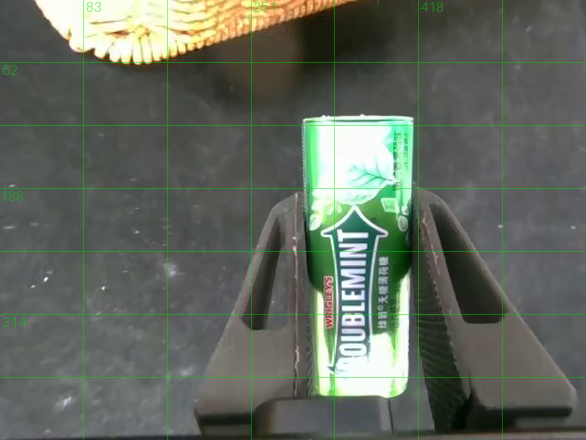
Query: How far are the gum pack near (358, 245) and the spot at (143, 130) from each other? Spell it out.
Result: Eighty-two millimetres.
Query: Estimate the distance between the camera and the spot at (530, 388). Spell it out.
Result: Sixty-four millimetres.
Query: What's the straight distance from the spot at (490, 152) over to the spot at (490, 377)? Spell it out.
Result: One hundred thirty-five millimetres.
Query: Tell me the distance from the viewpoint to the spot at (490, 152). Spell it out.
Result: One hundred seventy-four millimetres.
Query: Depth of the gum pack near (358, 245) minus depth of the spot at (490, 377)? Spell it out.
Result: Thirty-three millimetres.
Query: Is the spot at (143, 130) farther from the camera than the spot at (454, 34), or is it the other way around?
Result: The spot at (454, 34).
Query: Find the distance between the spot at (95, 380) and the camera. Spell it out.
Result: One hundred thirty-one millimetres.
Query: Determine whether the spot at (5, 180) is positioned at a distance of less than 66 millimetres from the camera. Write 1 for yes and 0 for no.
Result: 0
